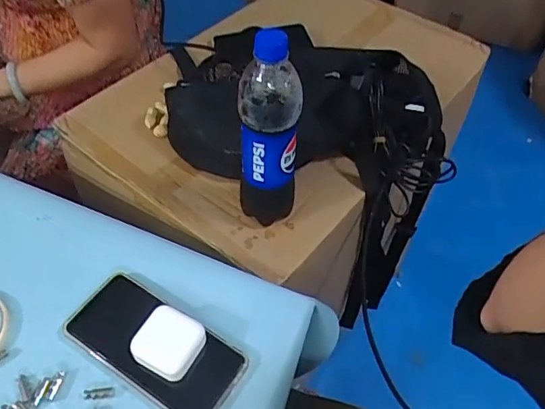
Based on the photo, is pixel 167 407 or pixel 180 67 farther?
pixel 180 67

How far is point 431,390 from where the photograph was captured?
132.2 cm

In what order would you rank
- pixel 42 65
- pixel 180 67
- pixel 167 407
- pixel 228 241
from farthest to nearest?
pixel 42 65 → pixel 180 67 → pixel 228 241 → pixel 167 407

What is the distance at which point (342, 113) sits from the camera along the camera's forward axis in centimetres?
65.1

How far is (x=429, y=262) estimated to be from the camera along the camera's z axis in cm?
141.5

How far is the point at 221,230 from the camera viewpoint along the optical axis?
0.601m

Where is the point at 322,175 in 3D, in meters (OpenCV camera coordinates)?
(0.065, -0.037, 0.653)

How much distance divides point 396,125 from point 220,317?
357 mm

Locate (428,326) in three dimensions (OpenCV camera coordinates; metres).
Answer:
(0.439, 0.344, 1.428)

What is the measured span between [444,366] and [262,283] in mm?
1030

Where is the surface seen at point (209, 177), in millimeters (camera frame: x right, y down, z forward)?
(-82, -34, 657)

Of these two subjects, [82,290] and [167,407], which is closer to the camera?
[167,407]

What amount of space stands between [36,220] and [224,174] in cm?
22.7

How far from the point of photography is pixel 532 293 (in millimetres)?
285

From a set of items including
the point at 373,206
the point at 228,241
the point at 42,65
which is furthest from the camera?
the point at 42,65

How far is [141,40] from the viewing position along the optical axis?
907 mm

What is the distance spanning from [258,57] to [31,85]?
2.075 feet

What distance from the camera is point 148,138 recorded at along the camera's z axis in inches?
27.23

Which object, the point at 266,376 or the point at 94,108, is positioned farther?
the point at 94,108

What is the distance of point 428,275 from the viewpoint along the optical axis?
1423mm

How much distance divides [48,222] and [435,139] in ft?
1.648

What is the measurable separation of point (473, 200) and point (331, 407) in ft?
3.436
